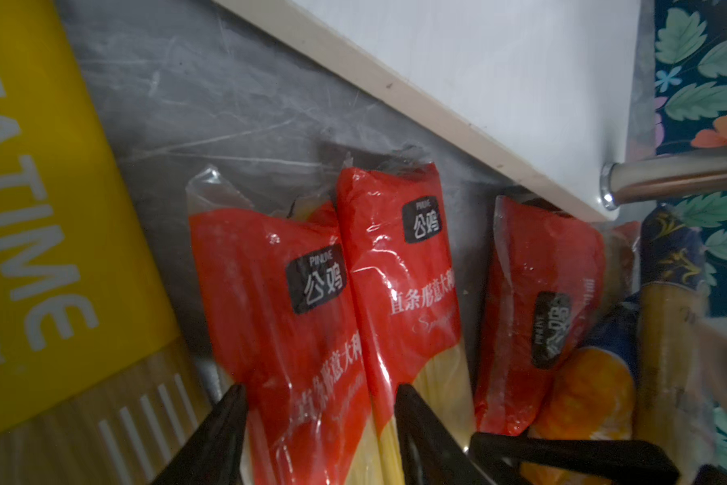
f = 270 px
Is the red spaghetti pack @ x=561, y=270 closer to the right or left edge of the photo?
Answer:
right
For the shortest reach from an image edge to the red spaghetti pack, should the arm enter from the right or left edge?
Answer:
right
